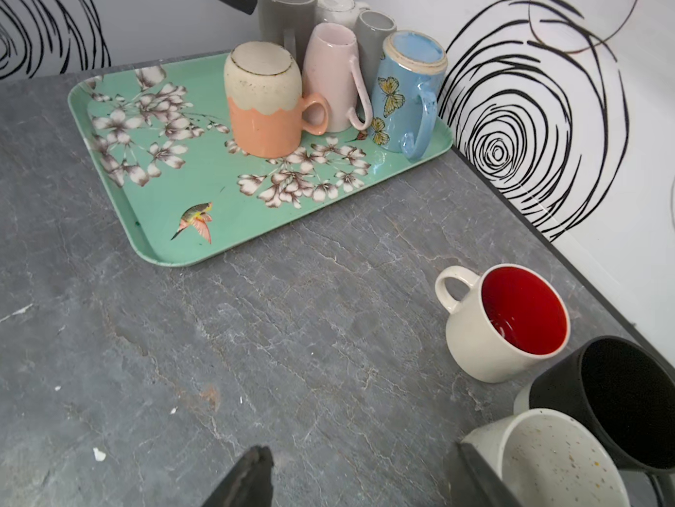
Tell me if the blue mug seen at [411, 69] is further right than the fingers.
Yes
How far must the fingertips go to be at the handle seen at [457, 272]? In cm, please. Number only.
24.0
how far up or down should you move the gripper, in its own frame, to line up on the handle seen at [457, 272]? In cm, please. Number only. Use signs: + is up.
-5.1
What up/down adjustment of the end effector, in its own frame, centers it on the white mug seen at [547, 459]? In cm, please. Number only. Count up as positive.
-15.4
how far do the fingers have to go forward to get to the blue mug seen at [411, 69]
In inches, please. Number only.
14.9
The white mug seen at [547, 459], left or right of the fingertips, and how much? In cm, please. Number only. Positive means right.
15.2
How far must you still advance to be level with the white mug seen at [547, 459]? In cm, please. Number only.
10.7
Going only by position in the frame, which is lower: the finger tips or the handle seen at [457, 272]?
The finger tips
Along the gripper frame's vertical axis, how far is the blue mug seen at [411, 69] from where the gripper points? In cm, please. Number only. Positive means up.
11.5
